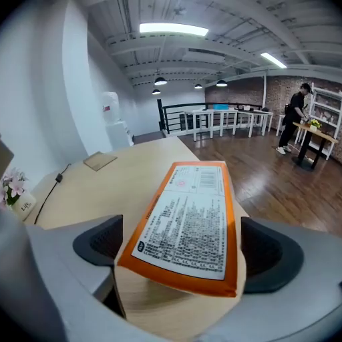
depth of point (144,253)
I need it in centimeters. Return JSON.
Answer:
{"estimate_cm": 7.5}
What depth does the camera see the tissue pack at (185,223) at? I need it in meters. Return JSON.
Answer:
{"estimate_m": 0.093}
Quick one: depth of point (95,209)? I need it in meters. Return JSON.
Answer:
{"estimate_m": 0.208}
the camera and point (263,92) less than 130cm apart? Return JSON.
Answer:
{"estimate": false}
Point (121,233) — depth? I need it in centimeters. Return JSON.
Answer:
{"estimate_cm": 9.3}
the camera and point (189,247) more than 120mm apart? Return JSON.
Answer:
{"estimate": false}
